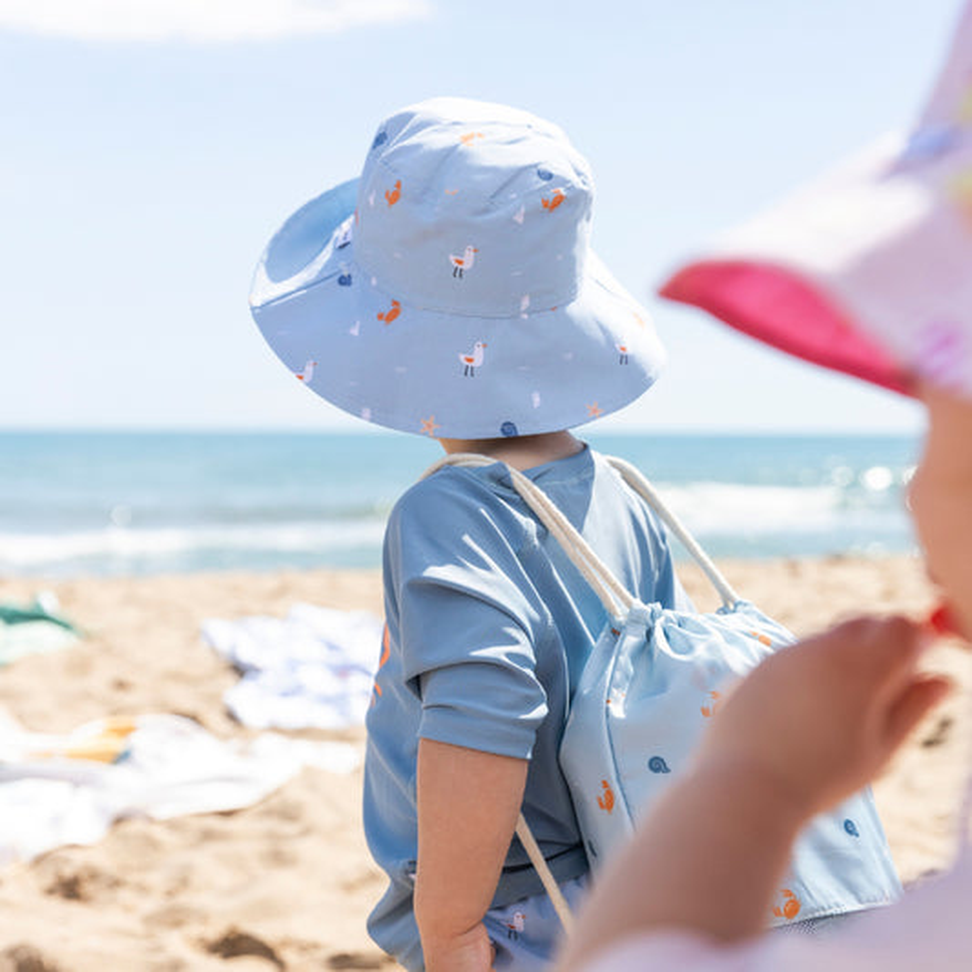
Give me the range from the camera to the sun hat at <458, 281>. roughly 1.45 m
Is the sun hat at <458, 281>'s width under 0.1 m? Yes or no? no
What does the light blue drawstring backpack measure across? roughly 0.24 m
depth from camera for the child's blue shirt roughly 1.34 m
